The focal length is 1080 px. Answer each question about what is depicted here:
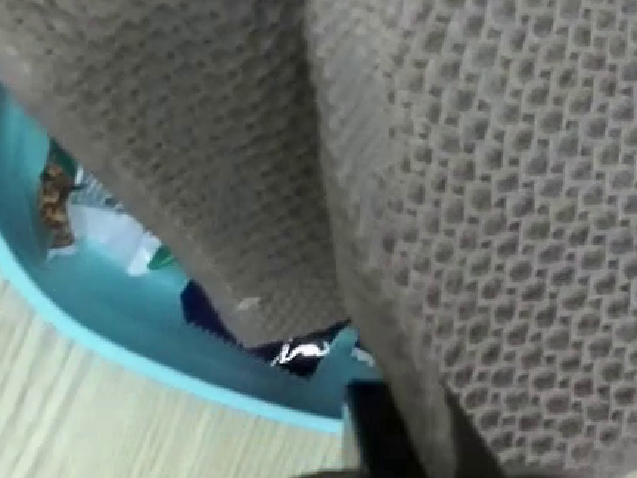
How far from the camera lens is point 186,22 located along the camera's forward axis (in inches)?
7.85

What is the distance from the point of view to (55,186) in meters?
0.237

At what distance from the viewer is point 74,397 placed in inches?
10.58

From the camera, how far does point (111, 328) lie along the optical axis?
0.239 meters

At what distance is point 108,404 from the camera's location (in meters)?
0.274

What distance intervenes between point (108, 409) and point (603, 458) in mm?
139

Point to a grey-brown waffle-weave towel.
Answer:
(577, 143)

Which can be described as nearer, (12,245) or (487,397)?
(487,397)

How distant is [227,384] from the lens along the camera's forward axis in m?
0.251

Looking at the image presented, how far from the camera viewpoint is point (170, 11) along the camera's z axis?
7.80 inches

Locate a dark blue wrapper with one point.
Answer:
[202, 314]

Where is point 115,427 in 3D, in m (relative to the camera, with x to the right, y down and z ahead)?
(-0.053, 0.049, 0.276)

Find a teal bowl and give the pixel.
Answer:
(136, 326)

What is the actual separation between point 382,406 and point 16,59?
97mm

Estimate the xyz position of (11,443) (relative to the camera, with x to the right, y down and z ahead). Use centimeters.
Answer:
(-7.8, 5.2, 26.5)

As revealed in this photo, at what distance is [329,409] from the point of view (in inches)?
10.33

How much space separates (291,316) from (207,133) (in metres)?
0.045

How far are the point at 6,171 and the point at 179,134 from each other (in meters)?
0.043

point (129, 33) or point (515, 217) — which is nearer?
point (515, 217)

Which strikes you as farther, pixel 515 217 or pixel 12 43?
pixel 12 43
